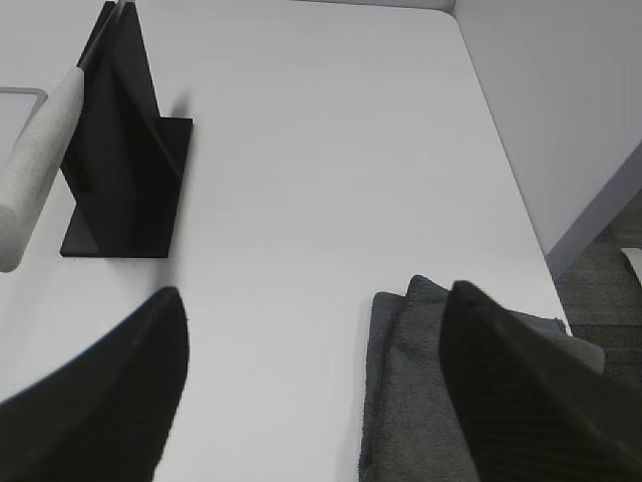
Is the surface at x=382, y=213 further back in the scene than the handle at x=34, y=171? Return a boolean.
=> true
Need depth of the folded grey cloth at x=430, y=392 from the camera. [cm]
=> Approximately 32 centimeters.
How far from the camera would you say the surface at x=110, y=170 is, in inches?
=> 13 inches.
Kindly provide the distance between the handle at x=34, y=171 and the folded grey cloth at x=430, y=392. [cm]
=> Roughly 26 centimeters in a straight line.
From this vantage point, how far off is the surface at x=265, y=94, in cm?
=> About 51 centimeters from the camera.
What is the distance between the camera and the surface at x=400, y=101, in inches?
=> 21 inches from the camera.
